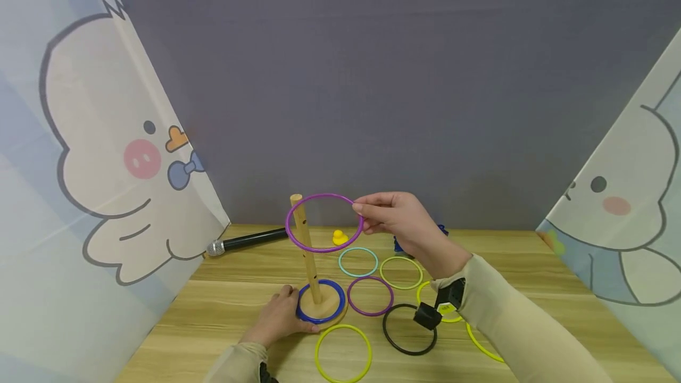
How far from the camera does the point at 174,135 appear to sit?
1.849 ft

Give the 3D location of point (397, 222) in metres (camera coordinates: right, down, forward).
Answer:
(0.071, 0.044, 0.313)

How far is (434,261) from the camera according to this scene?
0.29 m

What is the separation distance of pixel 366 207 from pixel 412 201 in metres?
0.07

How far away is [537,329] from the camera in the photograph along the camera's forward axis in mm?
265

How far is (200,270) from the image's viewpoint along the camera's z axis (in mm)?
658

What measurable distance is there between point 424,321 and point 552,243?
0.64m

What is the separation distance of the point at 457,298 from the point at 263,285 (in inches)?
19.18

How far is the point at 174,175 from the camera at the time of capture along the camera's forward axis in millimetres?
561

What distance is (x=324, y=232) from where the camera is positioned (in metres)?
0.79

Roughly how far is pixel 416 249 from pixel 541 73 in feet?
6.07

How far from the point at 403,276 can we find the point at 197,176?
625 mm

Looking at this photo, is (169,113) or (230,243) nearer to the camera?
(169,113)

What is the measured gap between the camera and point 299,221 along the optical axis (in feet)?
1.33

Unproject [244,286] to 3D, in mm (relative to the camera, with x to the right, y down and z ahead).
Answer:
(-249, 266, 607)

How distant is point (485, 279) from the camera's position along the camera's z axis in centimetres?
27.1

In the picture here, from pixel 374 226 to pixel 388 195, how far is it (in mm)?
55

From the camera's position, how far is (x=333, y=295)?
1.862 feet

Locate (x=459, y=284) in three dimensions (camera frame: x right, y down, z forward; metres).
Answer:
(0.135, 0.120, 0.279)
